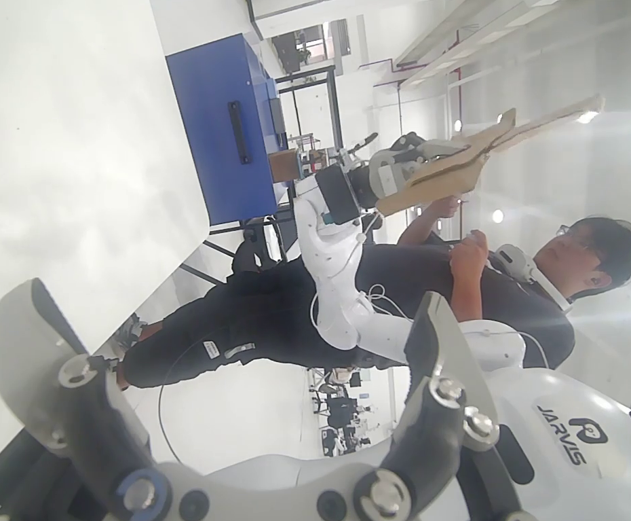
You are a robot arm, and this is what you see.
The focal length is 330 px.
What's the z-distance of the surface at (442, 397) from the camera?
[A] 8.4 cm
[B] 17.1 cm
A
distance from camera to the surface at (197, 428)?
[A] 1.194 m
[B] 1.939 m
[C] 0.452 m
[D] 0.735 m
B
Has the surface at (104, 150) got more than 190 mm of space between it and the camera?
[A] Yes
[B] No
A
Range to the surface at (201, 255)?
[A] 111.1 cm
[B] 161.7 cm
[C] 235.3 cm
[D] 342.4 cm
C
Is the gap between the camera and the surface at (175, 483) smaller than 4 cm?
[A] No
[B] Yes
A
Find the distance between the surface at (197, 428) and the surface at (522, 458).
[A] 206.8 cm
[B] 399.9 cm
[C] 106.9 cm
A
